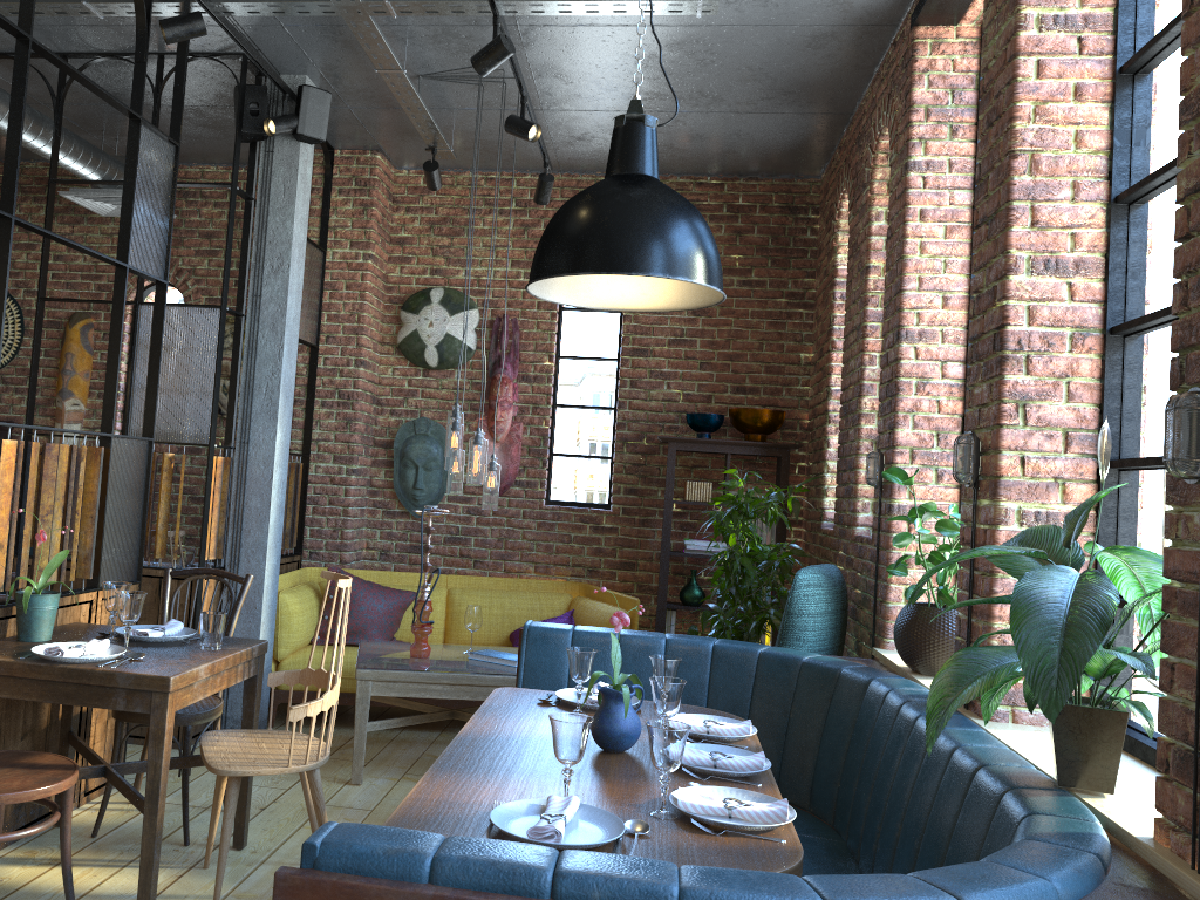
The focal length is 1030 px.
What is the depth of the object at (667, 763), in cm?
220.8
